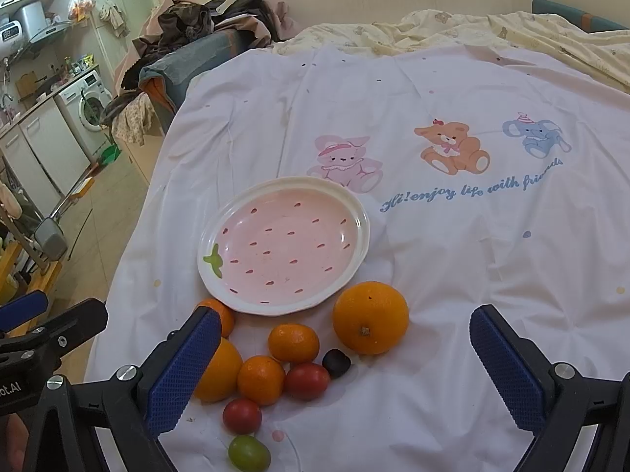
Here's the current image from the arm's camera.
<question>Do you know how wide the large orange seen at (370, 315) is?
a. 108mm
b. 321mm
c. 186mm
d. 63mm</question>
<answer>d</answer>
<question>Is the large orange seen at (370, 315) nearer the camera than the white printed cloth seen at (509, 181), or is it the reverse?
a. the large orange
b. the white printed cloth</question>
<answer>a</answer>
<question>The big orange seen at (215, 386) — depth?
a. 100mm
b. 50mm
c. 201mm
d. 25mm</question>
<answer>c</answer>
